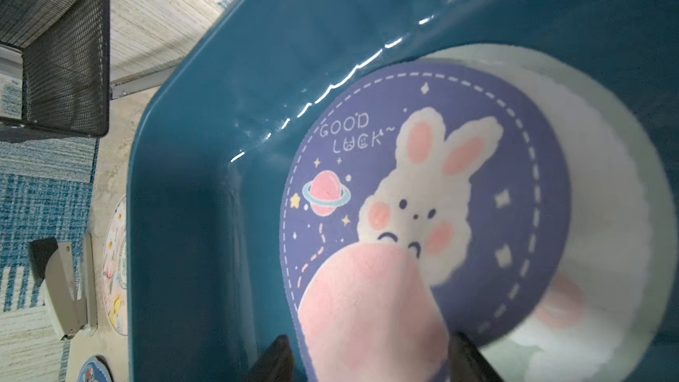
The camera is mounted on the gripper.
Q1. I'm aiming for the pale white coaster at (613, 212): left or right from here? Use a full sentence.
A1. To bring the tool in line with the pale white coaster at (613, 212), nudge it right.

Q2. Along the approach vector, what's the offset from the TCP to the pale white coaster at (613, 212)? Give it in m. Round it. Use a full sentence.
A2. The forward offset of the pale white coaster at (613, 212) from the gripper's fingertips along the gripper's axis is 0.03 m.

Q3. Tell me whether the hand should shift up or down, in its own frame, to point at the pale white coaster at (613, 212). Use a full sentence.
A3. To aim directly at the pale white coaster at (613, 212), the end effector must shift, in its own frame, up.

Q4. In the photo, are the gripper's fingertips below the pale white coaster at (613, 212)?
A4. Yes.

